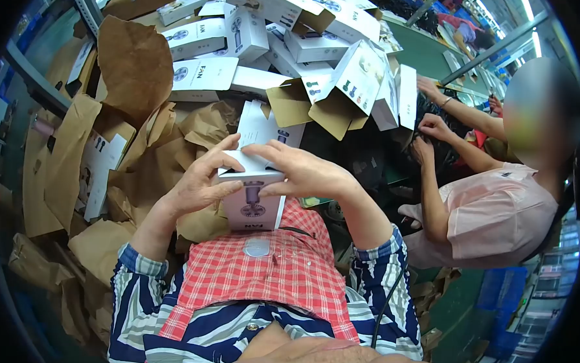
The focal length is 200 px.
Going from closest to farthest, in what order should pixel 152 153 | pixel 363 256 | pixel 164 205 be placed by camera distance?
pixel 164 205 → pixel 363 256 → pixel 152 153

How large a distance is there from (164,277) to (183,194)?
201mm

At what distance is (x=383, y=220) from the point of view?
0.296 m

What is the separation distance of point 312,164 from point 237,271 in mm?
186

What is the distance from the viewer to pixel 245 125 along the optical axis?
17.73 inches

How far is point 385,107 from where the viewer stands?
0.406m

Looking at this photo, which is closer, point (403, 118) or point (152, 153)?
point (152, 153)

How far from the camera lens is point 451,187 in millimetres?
488

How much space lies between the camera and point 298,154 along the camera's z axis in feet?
0.899

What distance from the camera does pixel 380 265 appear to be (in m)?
0.282

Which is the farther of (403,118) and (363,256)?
(403,118)

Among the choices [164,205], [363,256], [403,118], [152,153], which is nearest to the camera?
[164,205]

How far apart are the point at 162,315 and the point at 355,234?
0.313 m

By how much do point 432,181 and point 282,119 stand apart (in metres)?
0.441

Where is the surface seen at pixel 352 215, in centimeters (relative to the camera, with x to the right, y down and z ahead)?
(9.7, 5.3, 30.0)

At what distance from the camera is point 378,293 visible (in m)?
0.237

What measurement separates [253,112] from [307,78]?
153mm

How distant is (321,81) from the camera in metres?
0.397

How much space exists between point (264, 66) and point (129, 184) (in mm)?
463

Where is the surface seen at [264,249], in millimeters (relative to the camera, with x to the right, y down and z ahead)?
(-42, 112, 315)

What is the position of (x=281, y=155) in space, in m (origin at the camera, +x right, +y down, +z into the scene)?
(-0.012, -0.036, 0.273)

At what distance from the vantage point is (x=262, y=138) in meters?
0.470
